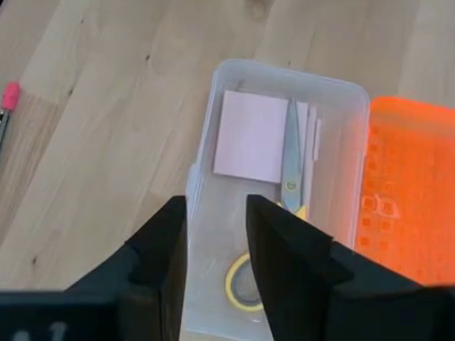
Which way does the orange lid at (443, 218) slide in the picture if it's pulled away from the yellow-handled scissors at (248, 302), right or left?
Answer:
Right.
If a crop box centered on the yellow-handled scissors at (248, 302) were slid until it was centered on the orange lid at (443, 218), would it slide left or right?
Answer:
Right.
